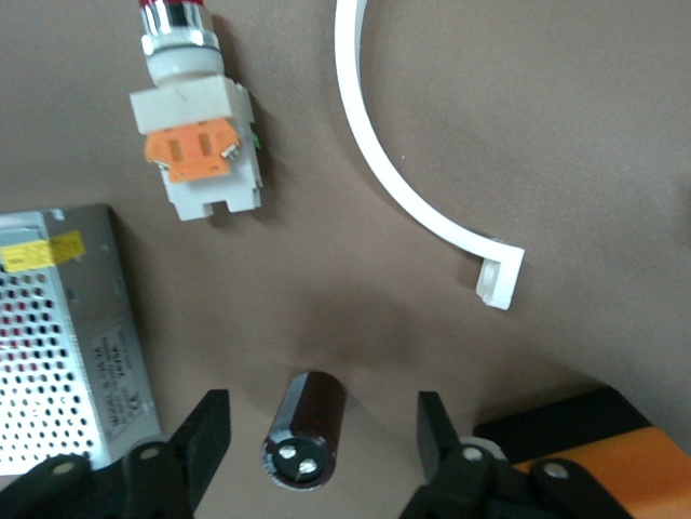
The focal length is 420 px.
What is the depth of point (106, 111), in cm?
18.1
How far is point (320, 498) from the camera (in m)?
0.220
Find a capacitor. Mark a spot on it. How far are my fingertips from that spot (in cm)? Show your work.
Where the fingertips would meet: at (322, 422), depth ~ 16.4 cm
Capacitor: at (300, 443), depth ~ 15.9 cm
Forward = object depth - fingertip depth = 15.9 - 16.4 = -0.5 cm
Right of the fingertips ~ -0.8 cm
Down from the fingertips ~ 0.6 cm
Total distance = sqrt(forward**2 + right**2 + down**2) = sqrt((-0.5)**2 + (-0.8)**2 + 0.6**2) = 1.1 cm
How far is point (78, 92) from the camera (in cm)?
18.0
